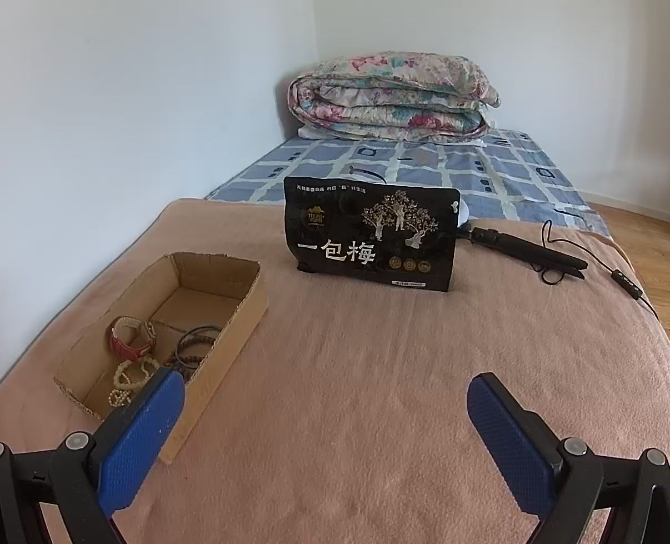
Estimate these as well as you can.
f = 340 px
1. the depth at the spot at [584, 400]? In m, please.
0.285 m.
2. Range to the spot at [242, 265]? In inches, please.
17.1 in.
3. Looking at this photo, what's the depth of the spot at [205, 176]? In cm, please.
83.8 cm.
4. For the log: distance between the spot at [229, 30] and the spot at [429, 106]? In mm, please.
708 mm.
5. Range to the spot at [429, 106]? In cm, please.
106.6 cm.
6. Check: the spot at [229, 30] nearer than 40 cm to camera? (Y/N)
N.
